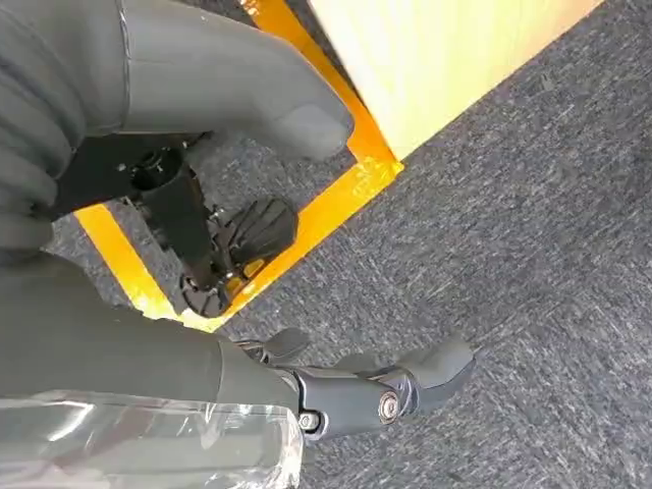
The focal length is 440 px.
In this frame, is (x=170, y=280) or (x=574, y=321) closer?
(x=574, y=321)

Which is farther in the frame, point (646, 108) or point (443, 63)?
point (646, 108)

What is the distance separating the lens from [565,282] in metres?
0.583

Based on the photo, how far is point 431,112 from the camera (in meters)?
0.557

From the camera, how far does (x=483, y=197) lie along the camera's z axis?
0.619 meters

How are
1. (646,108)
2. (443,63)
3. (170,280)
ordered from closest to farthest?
(443,63), (646,108), (170,280)

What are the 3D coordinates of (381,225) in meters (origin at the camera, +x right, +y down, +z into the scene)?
(0.083, -0.028, 0.653)

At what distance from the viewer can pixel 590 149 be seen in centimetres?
58.8

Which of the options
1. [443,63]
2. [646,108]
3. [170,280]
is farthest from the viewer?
[170,280]

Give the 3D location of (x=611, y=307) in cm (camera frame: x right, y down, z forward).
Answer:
(38.7, 8.5, 56.7)

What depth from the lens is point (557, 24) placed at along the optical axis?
57.2cm

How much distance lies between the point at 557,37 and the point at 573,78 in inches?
2.57

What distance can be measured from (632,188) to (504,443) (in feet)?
1.287

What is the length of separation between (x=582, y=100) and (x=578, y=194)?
13.4 cm

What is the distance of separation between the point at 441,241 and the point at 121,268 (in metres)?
0.533

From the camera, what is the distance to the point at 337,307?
0.661 m

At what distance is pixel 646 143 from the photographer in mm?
572

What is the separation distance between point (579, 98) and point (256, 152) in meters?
0.485

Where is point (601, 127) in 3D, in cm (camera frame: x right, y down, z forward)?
(38.5, -16.3, 58.7)

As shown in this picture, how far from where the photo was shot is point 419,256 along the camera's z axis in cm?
63.6

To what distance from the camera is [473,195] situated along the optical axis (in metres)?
0.622

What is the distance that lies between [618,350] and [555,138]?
30.5 centimetres
